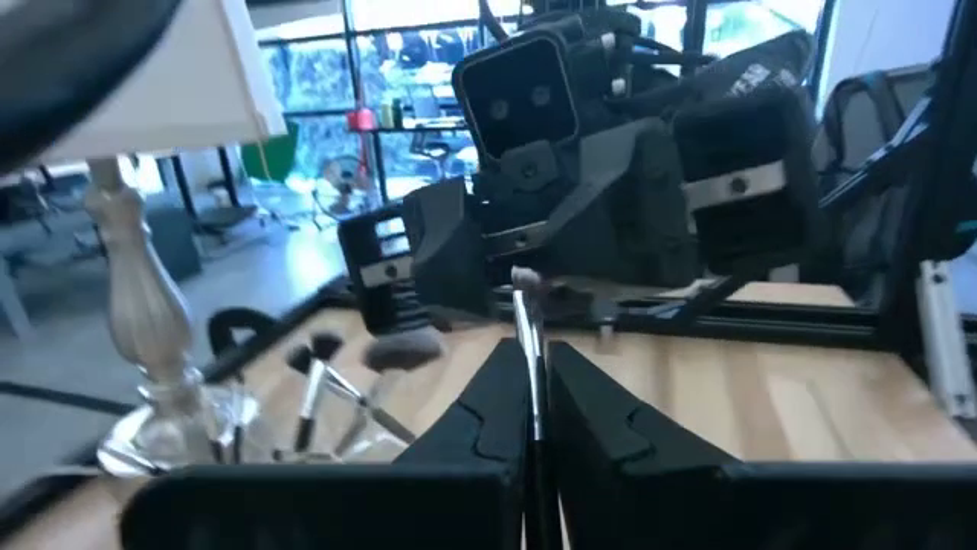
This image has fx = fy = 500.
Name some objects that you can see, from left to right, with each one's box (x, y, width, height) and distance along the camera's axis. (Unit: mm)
silver table lamp: [38, 0, 249, 478], 296 mm
red cup: [347, 107, 30, 24], 4495 mm

